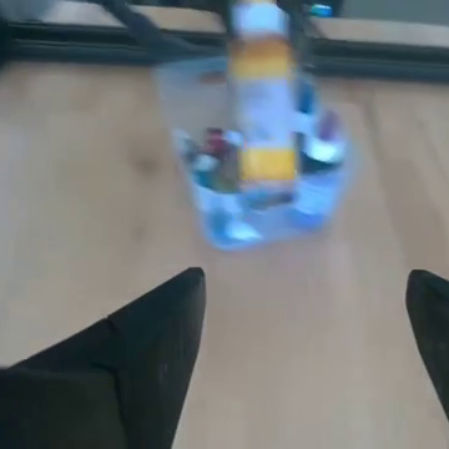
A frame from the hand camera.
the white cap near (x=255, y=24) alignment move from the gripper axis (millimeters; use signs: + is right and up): -17, 81
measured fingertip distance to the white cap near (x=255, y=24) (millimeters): 162
